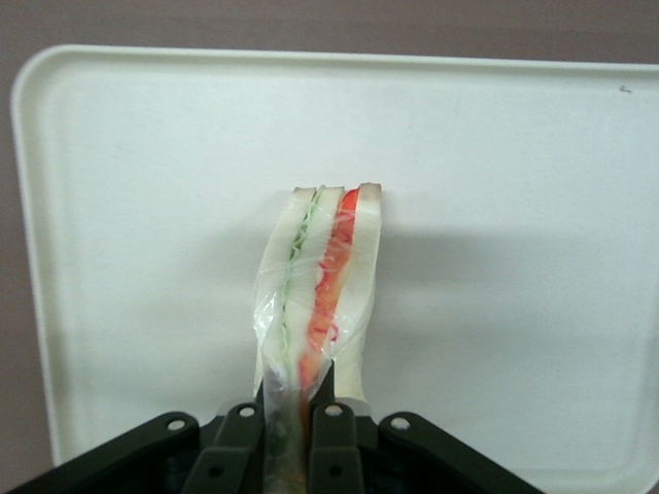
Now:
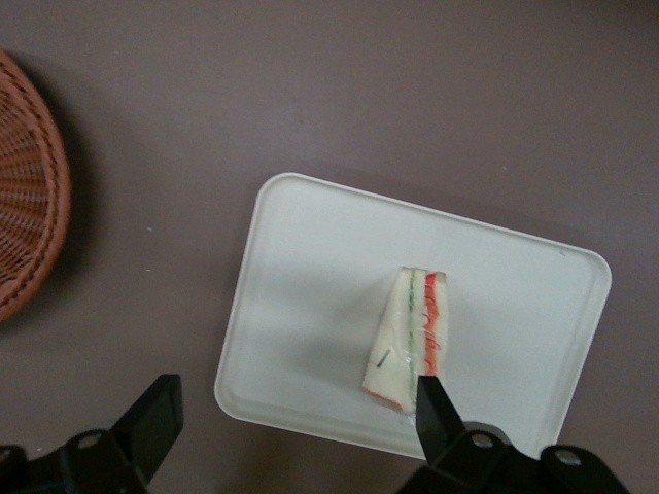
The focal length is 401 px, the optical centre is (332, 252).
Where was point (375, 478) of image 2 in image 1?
out of view
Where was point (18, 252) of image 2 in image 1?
out of view
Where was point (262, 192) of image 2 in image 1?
[18, 97]
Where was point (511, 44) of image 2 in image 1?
out of view
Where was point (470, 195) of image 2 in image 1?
[422, 13]
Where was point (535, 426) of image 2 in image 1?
[624, 412]
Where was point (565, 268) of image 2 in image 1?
[636, 117]
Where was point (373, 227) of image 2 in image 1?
[252, 120]
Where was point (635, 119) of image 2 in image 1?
out of view
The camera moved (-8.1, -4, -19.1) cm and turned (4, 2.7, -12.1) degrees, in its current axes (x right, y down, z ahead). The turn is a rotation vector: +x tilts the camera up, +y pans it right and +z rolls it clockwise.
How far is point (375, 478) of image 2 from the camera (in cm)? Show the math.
Match in image 1: out of view, so can't triangulate
Depth by eye ≈ 44.8 cm
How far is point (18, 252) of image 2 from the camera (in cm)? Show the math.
Match in image 1: out of view, so can't triangulate
Depth by eye ≈ 38.8 cm
